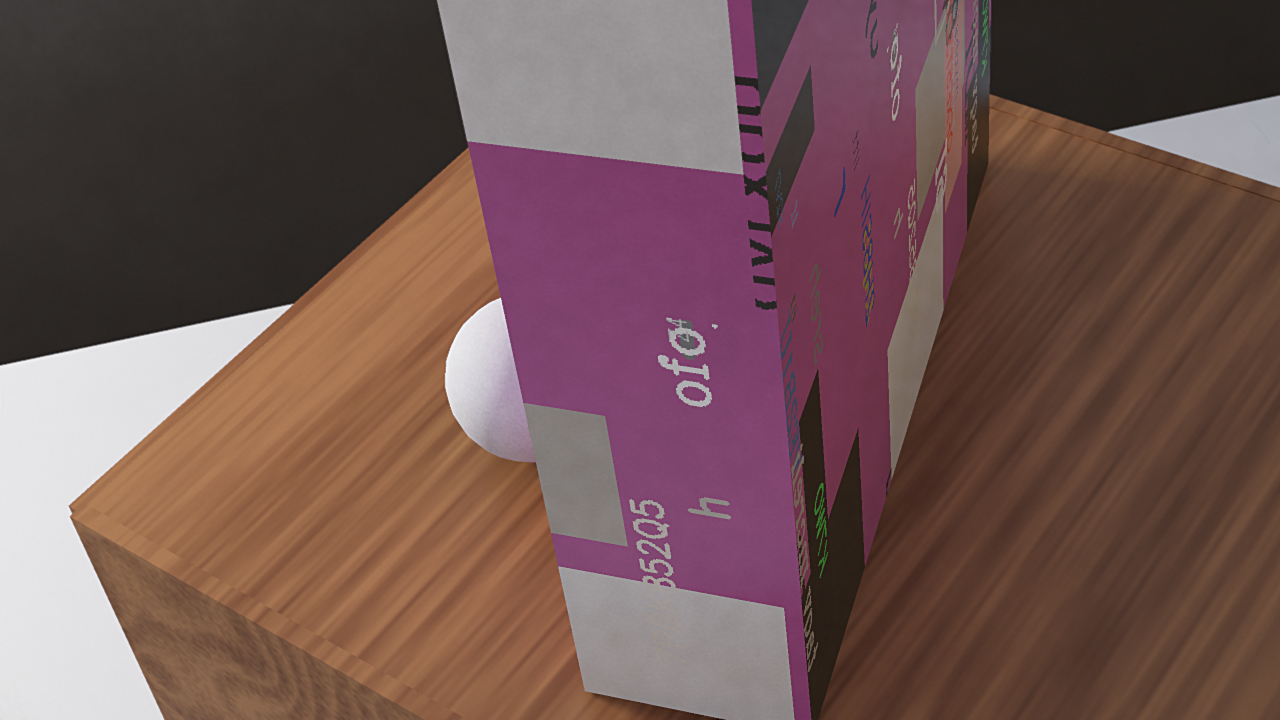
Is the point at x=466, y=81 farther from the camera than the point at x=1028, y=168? no
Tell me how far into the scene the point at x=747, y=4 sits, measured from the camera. 0.31 metres
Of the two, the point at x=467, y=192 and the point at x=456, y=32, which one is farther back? the point at x=467, y=192
